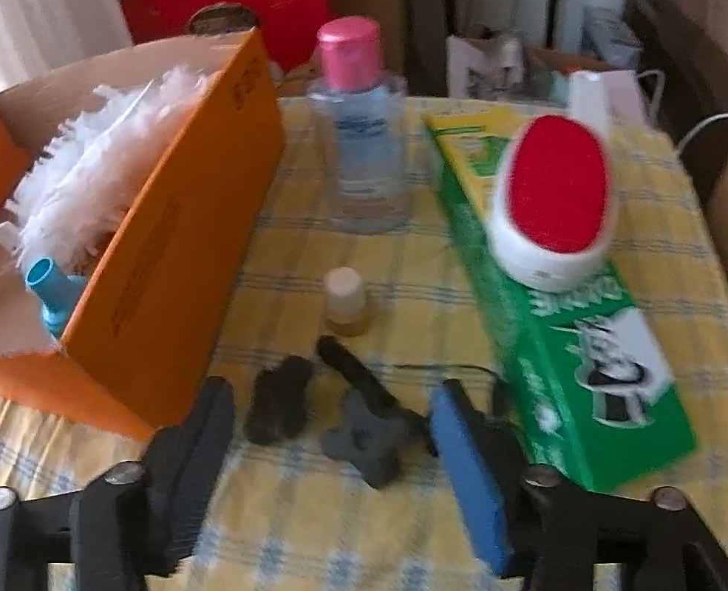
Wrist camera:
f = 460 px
<question>Estimate the true distance between the point at <188, 329> and the point at <567, 448>. Give it in centimetres. Round it.</question>
<answer>17</answer>
<question>How far away does the point at <531, 48> sit from the point where this was shot (centimetres)? Round it.</question>
<answer>66</answer>
<question>Camera distance of the point at <188, 329> (centimetres)? Round it.</question>
<answer>20</answer>
<question>i need the depth for the point at <529, 116>
Give it in centimetres. Round it.</question>
<answer>33</answer>
<question>How far back from the lens is the point at <7, 21> (centimetres)? Round it.</question>
<answer>29</answer>
<question>How far back from the lens is the point at <567, 448> (centimetres)? Round it.</question>
<answer>15</answer>
<question>Pick the farther one: the point at <335, 285> or the point at <585, 300>.</question>
<answer>point at <335, 285></answer>
<question>Taking depth into account, what's the distance between the point at <529, 116> and the point at <531, 48> (centimetres)? Round it.</question>
<answer>46</answer>
